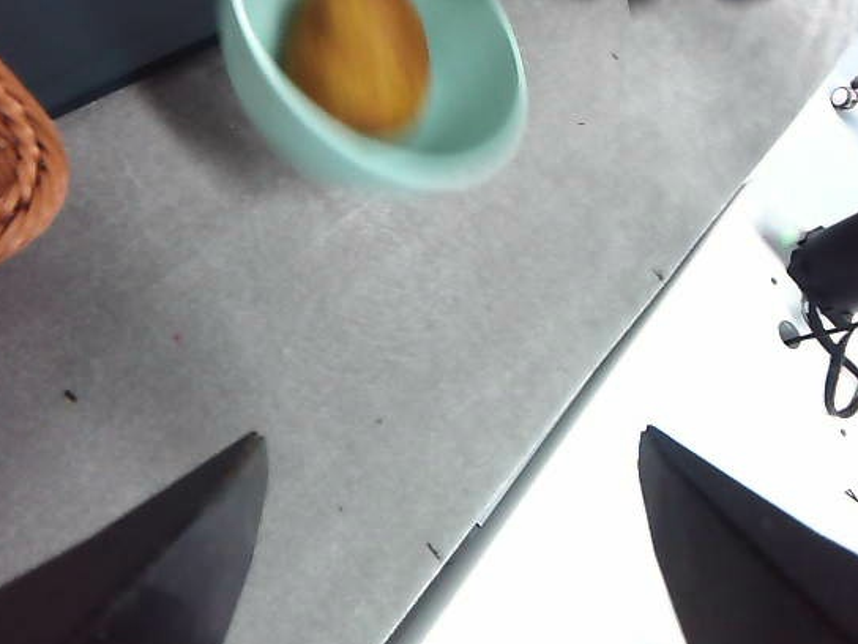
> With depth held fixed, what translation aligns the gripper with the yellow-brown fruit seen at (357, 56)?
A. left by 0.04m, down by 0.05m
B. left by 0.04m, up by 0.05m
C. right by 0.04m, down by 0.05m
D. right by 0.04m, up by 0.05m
B. left by 0.04m, up by 0.05m
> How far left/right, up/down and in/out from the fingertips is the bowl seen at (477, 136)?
right by 0.01m, up by 0.02m, forward by 0.21m
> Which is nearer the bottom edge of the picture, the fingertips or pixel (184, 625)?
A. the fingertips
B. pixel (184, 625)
B. pixel (184, 625)
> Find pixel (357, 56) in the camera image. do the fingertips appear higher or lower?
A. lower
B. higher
A. lower
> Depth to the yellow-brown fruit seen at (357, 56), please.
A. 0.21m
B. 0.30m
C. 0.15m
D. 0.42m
B. 0.30m
